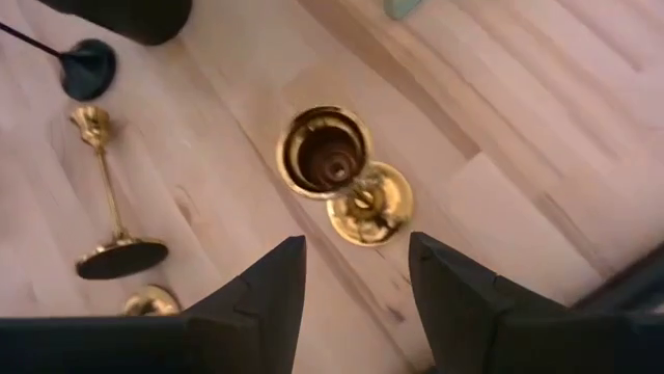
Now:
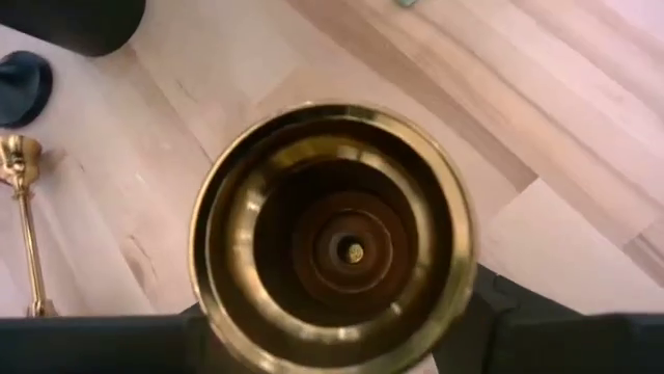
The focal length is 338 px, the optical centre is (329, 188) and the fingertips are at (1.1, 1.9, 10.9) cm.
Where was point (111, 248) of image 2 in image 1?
[164, 194]
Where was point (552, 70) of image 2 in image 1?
[500, 75]
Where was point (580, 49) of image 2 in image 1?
[520, 60]
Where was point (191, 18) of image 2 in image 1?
[229, 16]
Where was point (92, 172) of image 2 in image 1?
[149, 137]
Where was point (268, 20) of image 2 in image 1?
[290, 22]
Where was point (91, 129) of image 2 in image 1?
[149, 103]
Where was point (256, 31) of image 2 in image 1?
[281, 31]
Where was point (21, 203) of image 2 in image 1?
[100, 159]
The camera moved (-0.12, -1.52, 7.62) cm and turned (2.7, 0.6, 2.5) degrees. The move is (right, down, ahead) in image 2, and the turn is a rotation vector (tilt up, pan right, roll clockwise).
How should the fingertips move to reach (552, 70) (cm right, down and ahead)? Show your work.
In image 1: (500, 75)
Lens distortion: small
With the camera's turn undone = (500, 75) rotated by (-2.7, -0.6, -2.5) degrees = (488, 86)
Parallax in x = 488 − 552 = -64 px
Pixels from centre = 488 − 329 = 159 px
Depth = (focal length × move right − pixels from centre × move ahead) ÷ parallax = (338 × (-0.12) − 159 × 7.62) ÷ (-64) = (-40.56 − 1211.58) ÷ (-64) = -1252.14 ÷ (-64) = 19.6 cm
Right of the camera ≈ 13.2 cm
Down from the camera ≈ -6.9 cm
Offset = (right, down, depth) − fingertips = (13.2, -6.9, 19.6) − (1.1, 1.9, 10.9) = (12.1, -8.8, 8.7) cm
Is that point where the fingertips would close? no
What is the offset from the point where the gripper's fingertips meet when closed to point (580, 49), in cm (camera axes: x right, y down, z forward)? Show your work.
In image 1: (520, 60)
Lens distortion: small
With the camera's turn undone = (520, 60) rotated by (-2.7, -0.6, -2.5) degrees = (507, 71)
Parallax in x = 507 − 580 = -73 px
Pixels from centre = 507 − 329 = 178 px
Depth = (focal length × move right − pixels from centre × move ahead) ÷ parallax = (338 × (-0.12) − 178 × 7.62) ÷ (-73) = (-40.56 − 1356.36) ÷ (-73) = -1396.92 ÷ (-73) = 19.1 cm
Right of the camera ≈ 14.4 cm
Down from the camera ≈ -8.0 cm
Offset = (right, down, depth) − fingertips = (14.4, -8.0, 19.1) − (1.1, 1.9, 10.9) = (13.3, -9.9, 8.2) cm
Is that point where the fingertips would close? no
